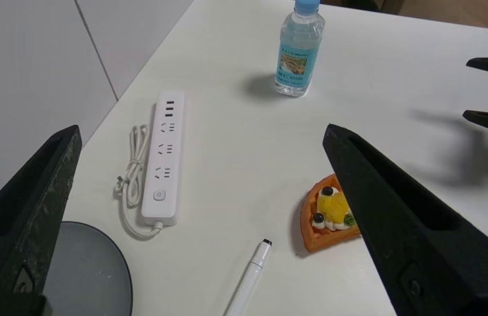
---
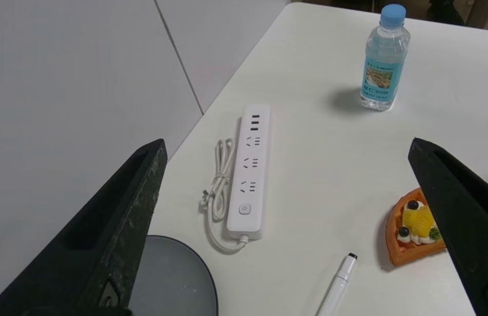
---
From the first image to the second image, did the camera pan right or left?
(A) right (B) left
B

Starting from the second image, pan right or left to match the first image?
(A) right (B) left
A

